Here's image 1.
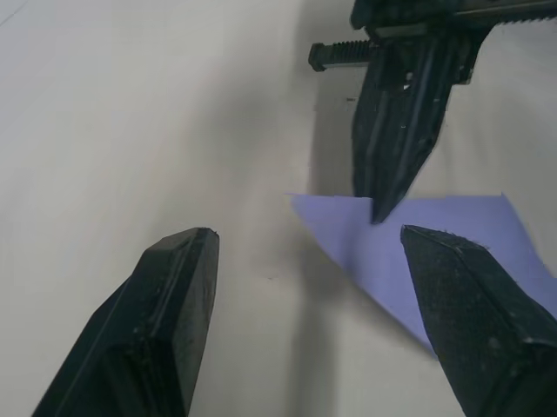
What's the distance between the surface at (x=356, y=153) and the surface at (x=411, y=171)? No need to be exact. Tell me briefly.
Around 25 millimetres.

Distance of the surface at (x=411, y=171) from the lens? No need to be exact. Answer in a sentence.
It's 123 millimetres away.

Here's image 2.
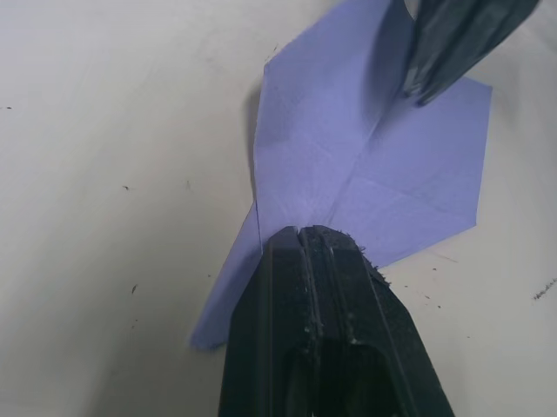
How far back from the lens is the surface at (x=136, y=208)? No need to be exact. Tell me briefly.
99 millimetres.

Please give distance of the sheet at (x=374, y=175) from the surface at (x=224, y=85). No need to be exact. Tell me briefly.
About 61 millimetres apart.

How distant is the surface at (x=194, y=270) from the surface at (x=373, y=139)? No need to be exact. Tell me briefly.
Just about 73 millimetres.

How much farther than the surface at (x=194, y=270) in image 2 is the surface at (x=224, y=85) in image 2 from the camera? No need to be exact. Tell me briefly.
Around 27 millimetres deeper.

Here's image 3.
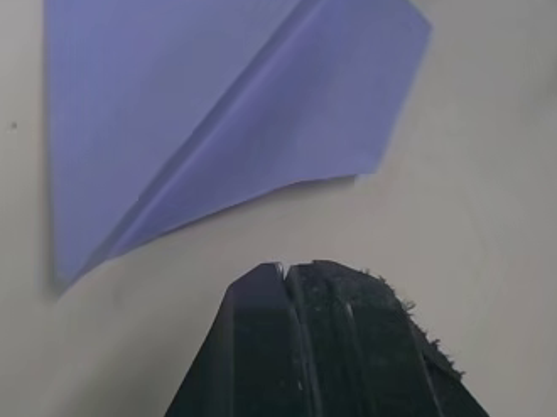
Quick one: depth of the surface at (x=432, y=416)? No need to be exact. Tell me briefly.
Around 63 millimetres.

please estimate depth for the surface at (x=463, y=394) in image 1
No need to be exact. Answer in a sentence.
The depth is 70 millimetres.

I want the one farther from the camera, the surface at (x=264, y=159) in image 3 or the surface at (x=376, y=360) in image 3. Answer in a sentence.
The more distant is the surface at (x=264, y=159) in image 3.

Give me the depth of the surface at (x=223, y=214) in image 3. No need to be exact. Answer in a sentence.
The surface at (x=223, y=214) in image 3 sits about 164 millimetres away.

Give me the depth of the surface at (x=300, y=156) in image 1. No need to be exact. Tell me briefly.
202 millimetres, roughly.

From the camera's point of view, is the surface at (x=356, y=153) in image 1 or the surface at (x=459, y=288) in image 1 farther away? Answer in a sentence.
The farther one is the surface at (x=356, y=153) in image 1.

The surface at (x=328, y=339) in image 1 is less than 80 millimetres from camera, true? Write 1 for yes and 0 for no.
0

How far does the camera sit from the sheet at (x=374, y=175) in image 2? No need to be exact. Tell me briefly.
Somewhere near 115 millimetres.

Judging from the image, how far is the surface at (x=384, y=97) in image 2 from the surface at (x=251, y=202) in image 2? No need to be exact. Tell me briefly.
Looks like 62 millimetres.

